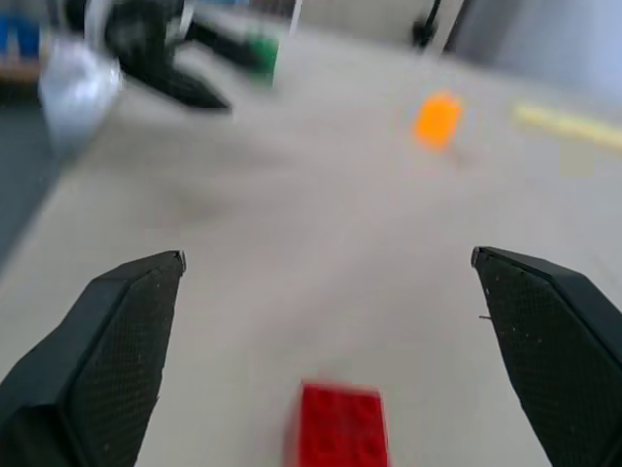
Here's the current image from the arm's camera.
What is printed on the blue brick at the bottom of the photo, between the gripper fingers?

The brick at the bottom is red, not blue, and no print can be seen on it.

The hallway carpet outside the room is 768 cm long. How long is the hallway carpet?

768 cm

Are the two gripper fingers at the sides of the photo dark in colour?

Yes, they are.

Is the surface at (56, 195) set back farther from the camera than the point at (340, 447)?

yes

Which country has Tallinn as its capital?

Tallinn is the capital of Estonia.

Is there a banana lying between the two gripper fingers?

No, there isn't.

What is the distance between the camera and the surface at (170, 36)?

about 11.7 inches

How far does the surface at (343, 444) lie from the point of view of this shot?

about 5.8 inches

